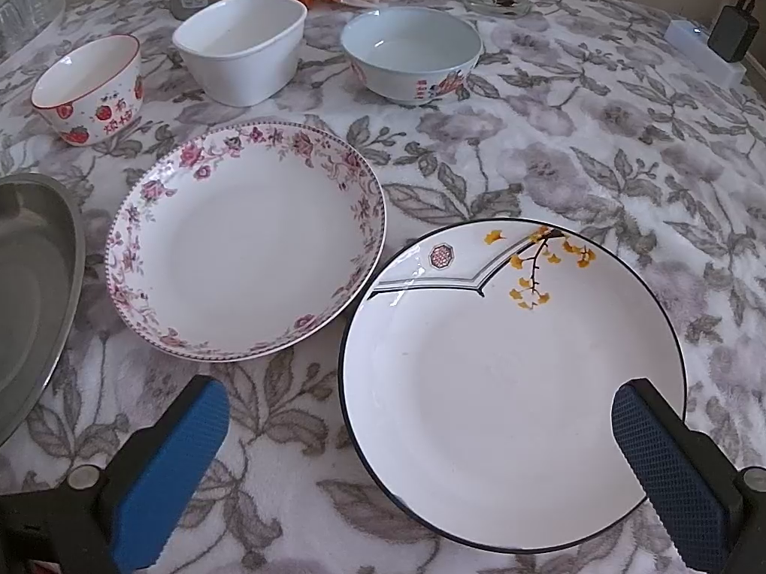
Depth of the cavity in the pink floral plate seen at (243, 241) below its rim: 2 cm
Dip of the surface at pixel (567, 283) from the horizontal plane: 31 deg
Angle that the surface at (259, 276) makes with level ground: 0 deg
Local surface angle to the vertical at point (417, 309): 61 deg
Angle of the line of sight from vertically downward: 30 deg
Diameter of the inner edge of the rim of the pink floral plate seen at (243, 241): 17 cm
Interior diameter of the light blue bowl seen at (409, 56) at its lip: 11 cm
